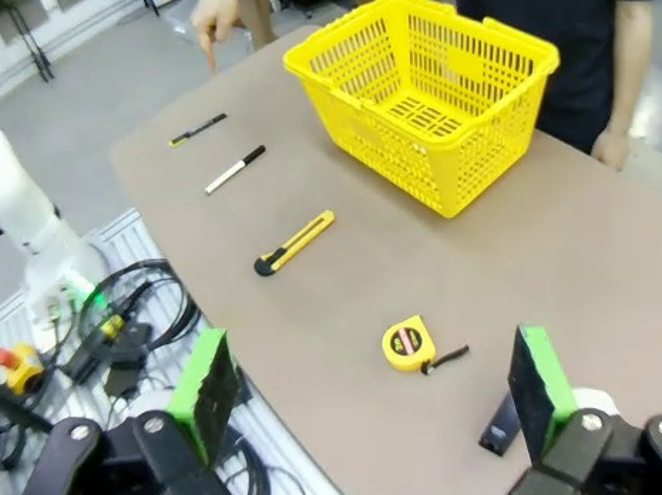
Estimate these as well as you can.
Could you tell me the width of the basket?
=> 0.368 m
Estimate the distance between the camera and the white marker.
=> 0.915 m
From the camera, how far is the basket?
=> 0.927 m
